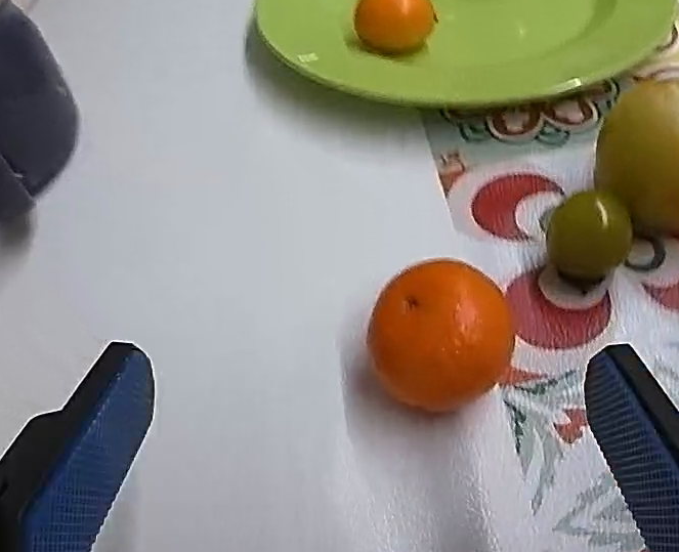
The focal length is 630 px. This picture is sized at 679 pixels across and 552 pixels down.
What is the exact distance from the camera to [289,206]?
0.796 ft

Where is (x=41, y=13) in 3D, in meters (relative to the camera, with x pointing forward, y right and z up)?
(0.406, -0.228, 0.189)

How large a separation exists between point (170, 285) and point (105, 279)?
1.17 inches

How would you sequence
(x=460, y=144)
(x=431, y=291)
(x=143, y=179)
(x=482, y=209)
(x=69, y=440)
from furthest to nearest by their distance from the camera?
(x=143, y=179) → (x=460, y=144) → (x=482, y=209) → (x=431, y=291) → (x=69, y=440)

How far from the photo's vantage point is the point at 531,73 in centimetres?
24.1

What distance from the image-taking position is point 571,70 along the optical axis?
0.772 feet

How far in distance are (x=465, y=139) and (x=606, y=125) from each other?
6.8 centimetres

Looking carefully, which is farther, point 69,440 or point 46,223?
point 46,223

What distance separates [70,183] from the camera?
0.28 meters

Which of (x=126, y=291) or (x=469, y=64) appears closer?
(x=126, y=291)

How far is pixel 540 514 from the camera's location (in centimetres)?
15.8

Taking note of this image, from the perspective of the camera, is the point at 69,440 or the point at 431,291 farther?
the point at 431,291

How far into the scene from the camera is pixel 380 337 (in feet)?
0.55

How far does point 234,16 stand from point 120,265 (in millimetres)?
181

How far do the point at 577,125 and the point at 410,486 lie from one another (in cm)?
16.0

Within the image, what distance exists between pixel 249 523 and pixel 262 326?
6.8 cm

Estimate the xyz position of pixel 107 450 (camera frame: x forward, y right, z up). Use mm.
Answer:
(100, -40, -31)

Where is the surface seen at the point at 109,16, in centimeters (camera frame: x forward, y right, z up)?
(37.6, -15.7, 16.8)

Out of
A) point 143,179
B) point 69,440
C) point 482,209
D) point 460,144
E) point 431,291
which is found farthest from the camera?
point 143,179

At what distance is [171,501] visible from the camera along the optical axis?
0.18 meters

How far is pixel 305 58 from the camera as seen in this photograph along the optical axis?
0.27 meters

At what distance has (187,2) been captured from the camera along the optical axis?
14.41 inches

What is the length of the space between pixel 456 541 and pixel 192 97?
0.776ft
